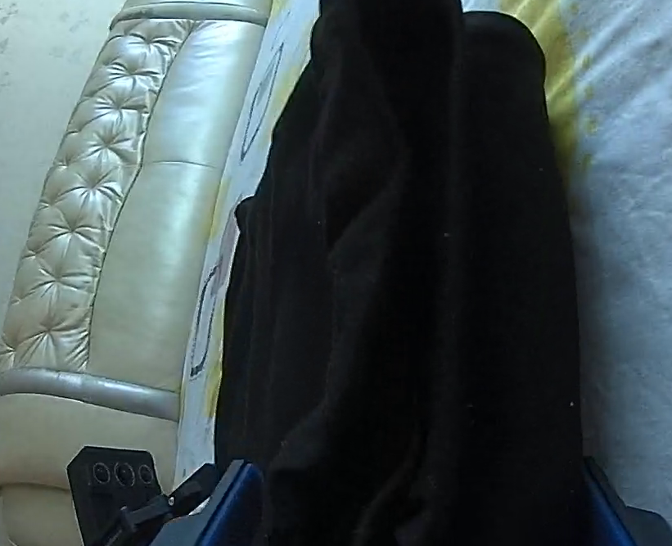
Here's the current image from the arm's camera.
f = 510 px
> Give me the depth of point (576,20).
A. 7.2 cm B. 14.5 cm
B. 14.5 cm
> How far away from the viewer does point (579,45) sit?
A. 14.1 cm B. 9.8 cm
A. 14.1 cm
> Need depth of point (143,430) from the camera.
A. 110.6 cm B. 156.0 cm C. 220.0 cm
A. 110.6 cm
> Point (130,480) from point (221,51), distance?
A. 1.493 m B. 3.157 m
A. 1.493 m
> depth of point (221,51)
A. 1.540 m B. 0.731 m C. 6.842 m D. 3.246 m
A. 1.540 m
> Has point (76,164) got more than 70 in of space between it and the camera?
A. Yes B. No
B. No
